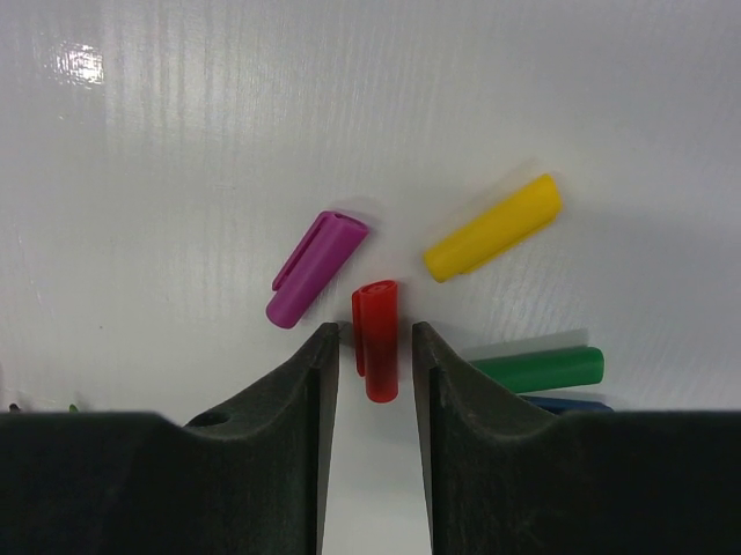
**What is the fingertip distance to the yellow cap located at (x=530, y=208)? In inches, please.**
2.4 inches

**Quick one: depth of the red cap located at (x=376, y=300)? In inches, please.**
5.5 inches

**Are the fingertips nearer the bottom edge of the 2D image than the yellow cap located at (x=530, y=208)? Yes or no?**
yes

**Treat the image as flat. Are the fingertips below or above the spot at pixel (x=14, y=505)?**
above

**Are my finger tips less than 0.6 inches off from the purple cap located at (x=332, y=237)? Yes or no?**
no

